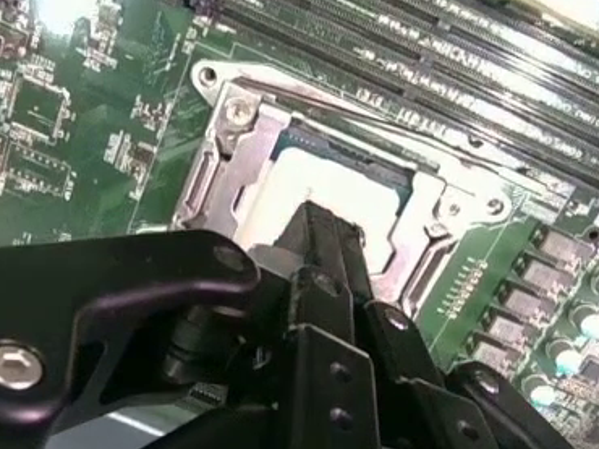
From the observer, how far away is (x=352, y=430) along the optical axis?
0.262 feet

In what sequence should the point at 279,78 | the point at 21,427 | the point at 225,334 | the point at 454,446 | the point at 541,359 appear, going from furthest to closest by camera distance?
the point at 541,359
the point at 279,78
the point at 225,334
the point at 454,446
the point at 21,427

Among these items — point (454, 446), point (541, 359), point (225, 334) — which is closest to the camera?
point (454, 446)

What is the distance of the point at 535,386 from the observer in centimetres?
21.3

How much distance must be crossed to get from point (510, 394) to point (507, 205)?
0.303ft

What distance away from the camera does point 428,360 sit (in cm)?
11.7

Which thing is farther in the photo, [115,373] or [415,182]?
[415,182]

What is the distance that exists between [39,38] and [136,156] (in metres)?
0.044

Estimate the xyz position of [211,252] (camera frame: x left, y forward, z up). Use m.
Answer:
(0.015, 0.110, -0.005)

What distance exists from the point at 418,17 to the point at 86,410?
0.139 meters

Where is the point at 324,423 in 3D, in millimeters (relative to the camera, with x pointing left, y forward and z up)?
(-3, 78, -25)

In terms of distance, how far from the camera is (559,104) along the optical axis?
0.188 meters

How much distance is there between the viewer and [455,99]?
0.189 meters

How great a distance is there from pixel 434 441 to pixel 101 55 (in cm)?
15.2

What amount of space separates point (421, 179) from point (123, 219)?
3.75 inches

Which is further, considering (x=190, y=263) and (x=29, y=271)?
(x=190, y=263)

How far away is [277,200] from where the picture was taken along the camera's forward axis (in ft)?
0.640

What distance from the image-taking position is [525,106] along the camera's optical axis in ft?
0.619

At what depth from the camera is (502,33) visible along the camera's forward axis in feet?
0.600

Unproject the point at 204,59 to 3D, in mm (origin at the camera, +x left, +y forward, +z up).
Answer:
(28, 190, 48)

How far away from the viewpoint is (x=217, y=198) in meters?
0.197

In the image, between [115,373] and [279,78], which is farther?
[279,78]

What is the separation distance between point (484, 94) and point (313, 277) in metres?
0.096
